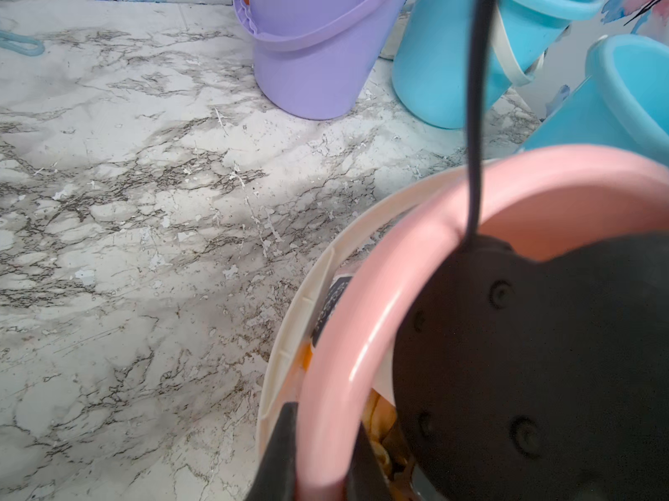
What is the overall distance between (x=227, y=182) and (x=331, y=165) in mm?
136

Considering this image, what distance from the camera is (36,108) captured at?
28.5 cm

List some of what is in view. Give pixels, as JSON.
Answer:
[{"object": "cream handle", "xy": [298, 304]}]

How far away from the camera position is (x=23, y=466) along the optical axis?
6.98 inches

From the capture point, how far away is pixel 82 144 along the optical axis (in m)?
0.284

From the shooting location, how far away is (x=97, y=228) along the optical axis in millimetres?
254

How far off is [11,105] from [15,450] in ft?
1.057

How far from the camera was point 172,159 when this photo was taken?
309 millimetres

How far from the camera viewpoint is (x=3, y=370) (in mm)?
194

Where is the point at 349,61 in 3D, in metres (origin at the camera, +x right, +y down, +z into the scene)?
(0.016, -0.204, 0.330)

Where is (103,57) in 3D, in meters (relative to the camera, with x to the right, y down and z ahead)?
(-0.296, -0.231, 0.339)

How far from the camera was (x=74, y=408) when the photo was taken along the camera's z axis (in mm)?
198

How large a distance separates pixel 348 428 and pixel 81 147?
1.249 feet

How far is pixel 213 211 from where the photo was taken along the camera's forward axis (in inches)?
11.75

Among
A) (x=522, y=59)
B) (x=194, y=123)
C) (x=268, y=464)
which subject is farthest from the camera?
(x=522, y=59)

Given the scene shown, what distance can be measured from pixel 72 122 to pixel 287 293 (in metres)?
0.299

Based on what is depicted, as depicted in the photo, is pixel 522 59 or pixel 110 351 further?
pixel 522 59

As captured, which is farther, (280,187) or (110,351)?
(280,187)
